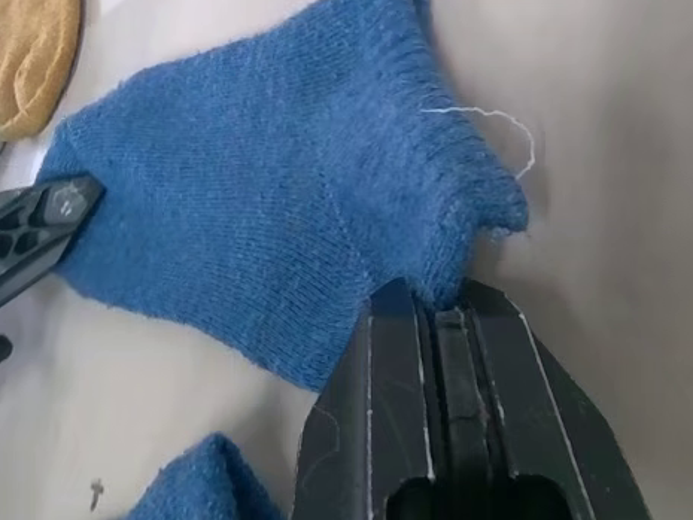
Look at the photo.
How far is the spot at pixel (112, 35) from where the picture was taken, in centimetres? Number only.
23.1
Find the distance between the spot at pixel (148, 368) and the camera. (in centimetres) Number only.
17.1
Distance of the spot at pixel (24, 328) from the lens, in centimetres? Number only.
23.5
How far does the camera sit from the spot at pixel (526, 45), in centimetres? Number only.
10.1
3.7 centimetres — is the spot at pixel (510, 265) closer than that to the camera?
Nope.
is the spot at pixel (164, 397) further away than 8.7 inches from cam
Nope.
